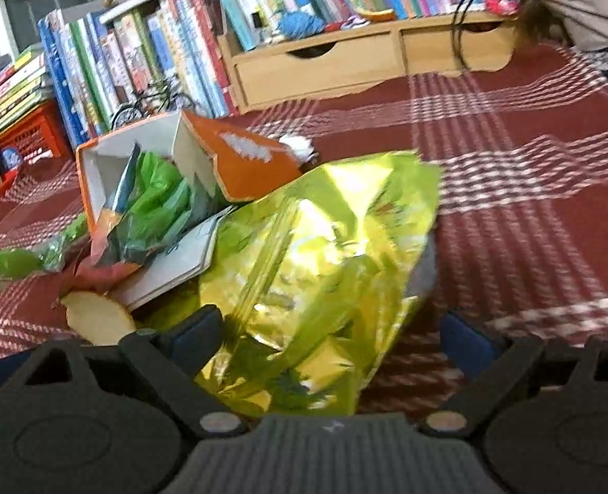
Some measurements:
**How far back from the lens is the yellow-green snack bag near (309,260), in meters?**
Somewhere near 0.14 meters.

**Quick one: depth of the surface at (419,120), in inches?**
Around 14 inches.

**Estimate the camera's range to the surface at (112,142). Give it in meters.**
Roughly 0.19 meters from the viewpoint.

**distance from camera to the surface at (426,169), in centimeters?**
Approximately 16 centimeters.

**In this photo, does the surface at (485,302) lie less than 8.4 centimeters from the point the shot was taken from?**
no

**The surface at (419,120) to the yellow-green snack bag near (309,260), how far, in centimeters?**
Roughly 27 centimeters.

